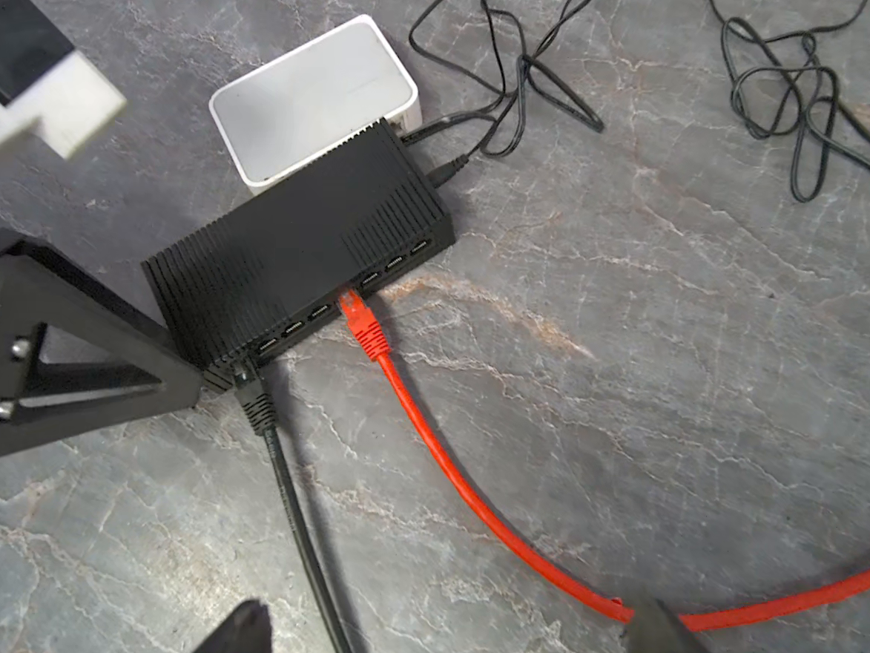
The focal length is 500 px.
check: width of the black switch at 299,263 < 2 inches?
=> nope
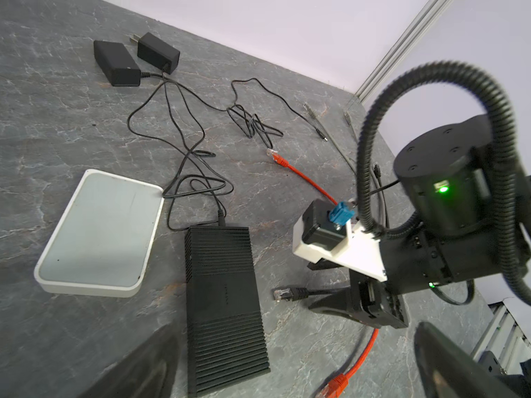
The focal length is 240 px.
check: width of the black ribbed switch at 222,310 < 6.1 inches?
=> yep
